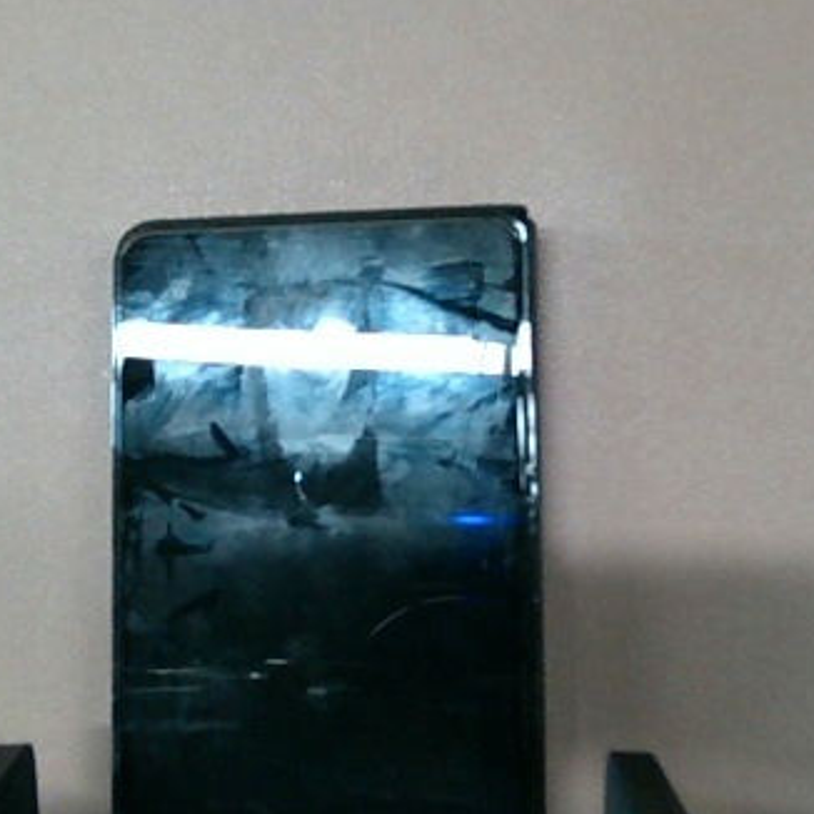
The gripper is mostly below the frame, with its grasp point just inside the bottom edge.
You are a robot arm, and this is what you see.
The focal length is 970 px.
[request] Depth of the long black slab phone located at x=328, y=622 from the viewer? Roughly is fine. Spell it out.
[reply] Sixteen centimetres.
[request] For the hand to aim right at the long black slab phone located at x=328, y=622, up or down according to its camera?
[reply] Up.
